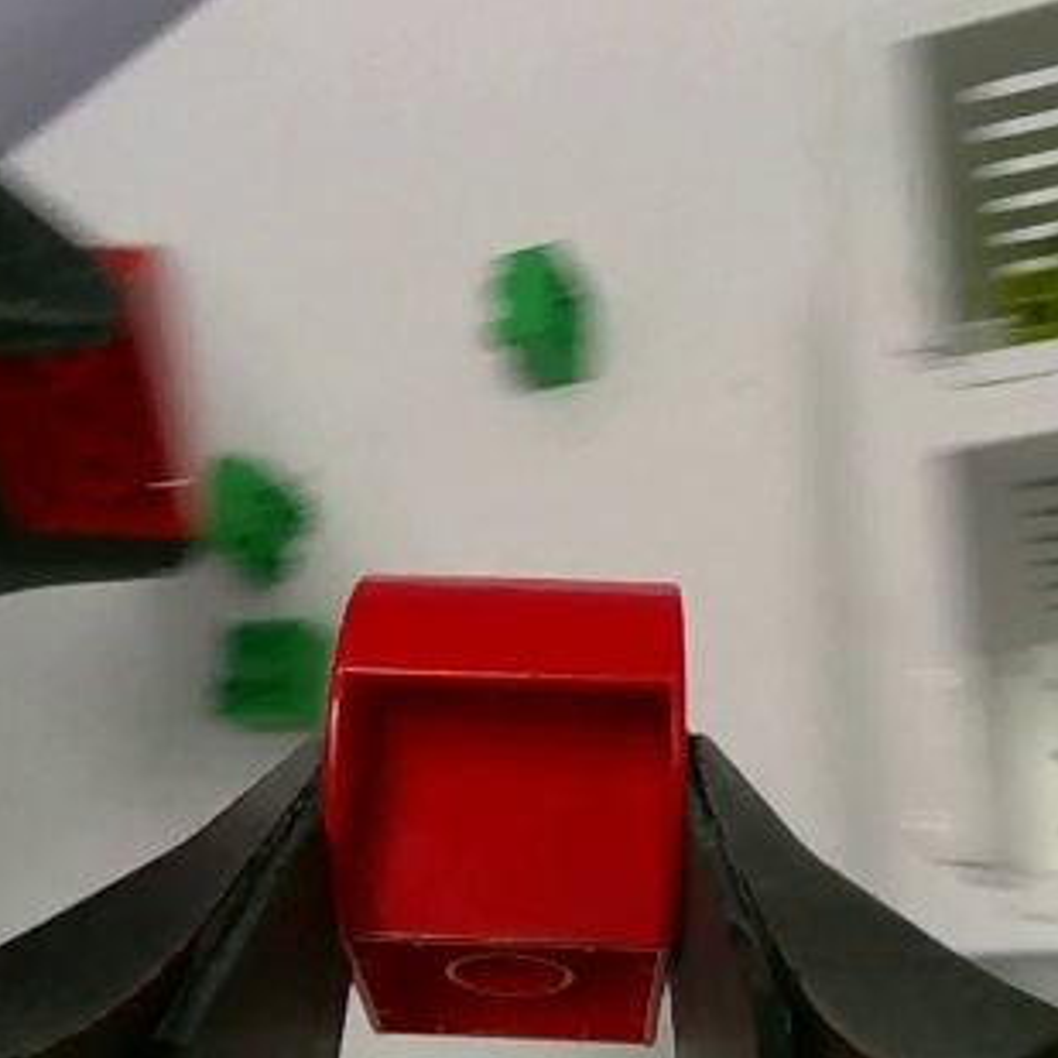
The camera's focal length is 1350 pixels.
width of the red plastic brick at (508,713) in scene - 3.3 centimeters
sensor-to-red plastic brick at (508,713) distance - 12.5 centimeters
